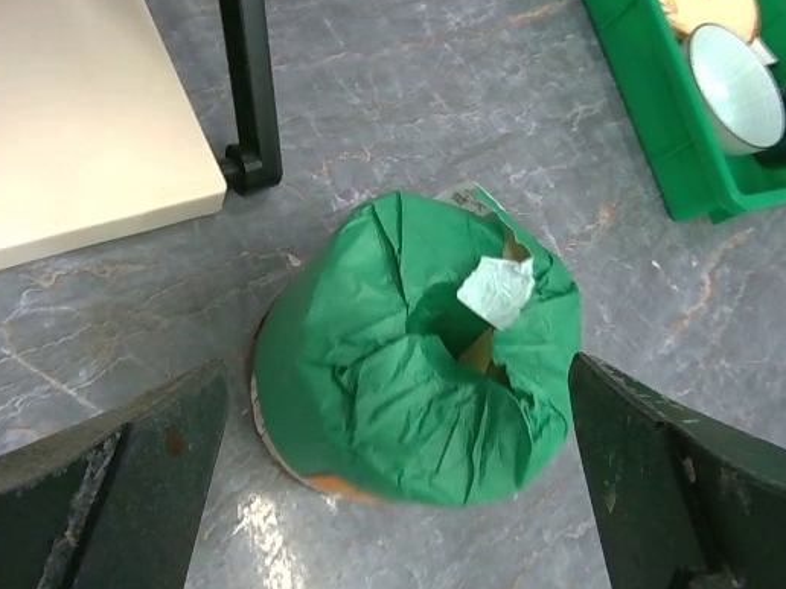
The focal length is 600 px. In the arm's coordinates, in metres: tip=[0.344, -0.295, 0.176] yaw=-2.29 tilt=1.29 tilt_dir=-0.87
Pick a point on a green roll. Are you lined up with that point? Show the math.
Green roll: at (370, 399)
Going straight down, the gripper lands at: (325, 410)
Offset right in the picture ≈ 0.013 m
Offset up in the picture ≈ 0.003 m
Picture right, in the arm's axes = (cos(yaw), sin(yaw)) = (cos(-2.29), sin(-2.29)) = (-0.659, -0.752)
Picture up, in the arm's axes = (-sin(yaw), cos(yaw)) = (0.752, -0.659)
Move = offset right × picture right + offset up × picture up = 0.013 × (-0.659, -0.752) + 0.003 × (0.752, -0.659) = (-0.006, -0.012) m
New position = tip + move = (0.344, -0.295) + (-0.006, -0.012) = (0.338, -0.307) m
Distance to move = √((-0.006)² + (-0.012)²) = 0.013 m
Lined up (within 0.02 m)? 0.013 < 0.02, so yes
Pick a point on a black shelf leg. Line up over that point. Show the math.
Black shelf leg: at (252, 160)
Going straight down, the gripper lands at: (325, 410)
Offset right in the picture ≈ -0.019 m
Offset up in the picture ≈ 0.137 m
Picture right, in the arm's axes = (cos(yaw), sin(yaw)) = (cos(-2.29), sin(-2.29)) = (-0.659, -0.752)
Picture up, in the arm's axes = (-sin(yaw), cos(yaw)) = (0.752, -0.659)
Move = offset right × picture right + offset up × picture up = -0.019 × (-0.659, -0.752) + 0.137 × (0.752, -0.659) = (0.116, -0.076) m
New position = tip + move = (0.344, -0.295) + (0.116, -0.076) = (0.460, -0.371) m
Distance to move = √(0.116² + (-0.076)²) = 0.139 m
Lined up before moving (within 0.02 m)? 0.139 ≥ 0.02, so no
